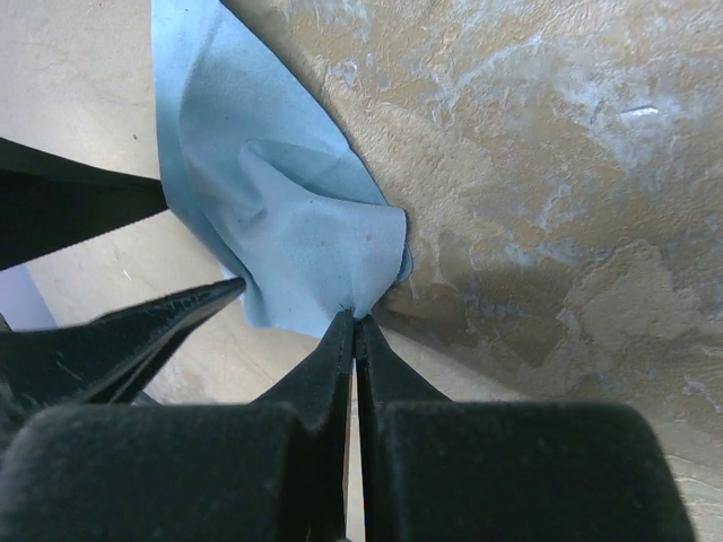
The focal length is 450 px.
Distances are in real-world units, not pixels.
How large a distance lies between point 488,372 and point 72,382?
0.110m

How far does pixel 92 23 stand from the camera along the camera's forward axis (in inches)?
7.18

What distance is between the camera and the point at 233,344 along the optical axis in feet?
0.778

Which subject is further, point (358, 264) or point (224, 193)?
point (224, 193)

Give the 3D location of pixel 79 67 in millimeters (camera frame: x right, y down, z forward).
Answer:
(-135, -98, 205)

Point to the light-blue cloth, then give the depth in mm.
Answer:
(271, 203), 147 mm

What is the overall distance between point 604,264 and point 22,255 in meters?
0.191

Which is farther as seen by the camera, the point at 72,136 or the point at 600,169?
the point at 72,136

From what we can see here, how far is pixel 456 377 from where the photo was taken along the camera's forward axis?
143 millimetres

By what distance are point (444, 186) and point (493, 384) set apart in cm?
6.2

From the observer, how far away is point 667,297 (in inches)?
3.66

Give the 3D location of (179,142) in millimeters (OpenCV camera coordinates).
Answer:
(-68, -48, 157)

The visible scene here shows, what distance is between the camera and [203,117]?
5.81 inches

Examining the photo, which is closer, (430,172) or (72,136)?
(430,172)

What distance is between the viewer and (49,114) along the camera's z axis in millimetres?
252

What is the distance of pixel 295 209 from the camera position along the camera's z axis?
0.140m

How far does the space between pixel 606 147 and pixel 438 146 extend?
0.038 m

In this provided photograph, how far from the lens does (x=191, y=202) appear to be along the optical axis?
0.173 m
